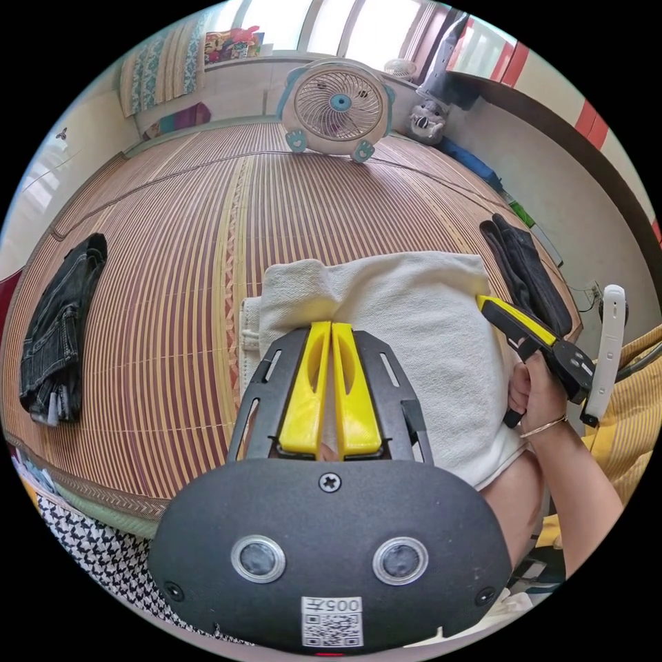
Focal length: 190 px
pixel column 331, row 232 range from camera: 28.6 cm.
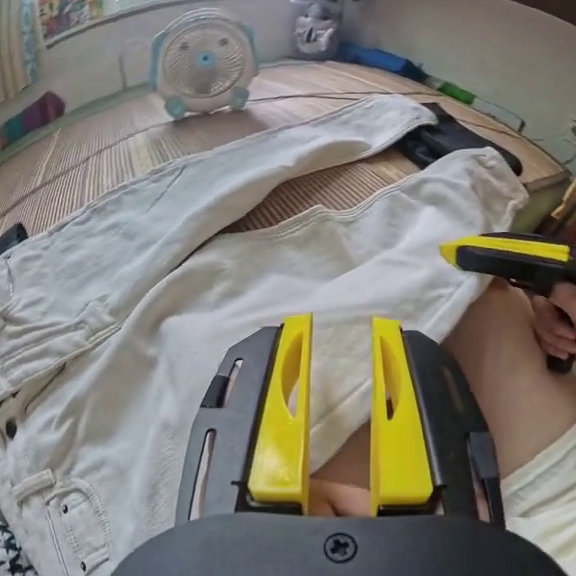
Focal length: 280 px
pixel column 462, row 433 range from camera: 6.1 cm.
